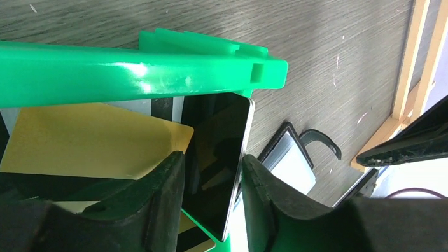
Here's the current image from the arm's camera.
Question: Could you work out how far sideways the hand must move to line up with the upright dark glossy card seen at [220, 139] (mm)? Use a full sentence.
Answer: The side-to-side move that centers the gripper on the upright dark glossy card seen at [220, 139] is 5 mm right.

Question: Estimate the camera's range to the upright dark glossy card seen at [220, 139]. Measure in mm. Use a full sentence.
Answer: The upright dark glossy card seen at [220, 139] sits 141 mm from the camera.

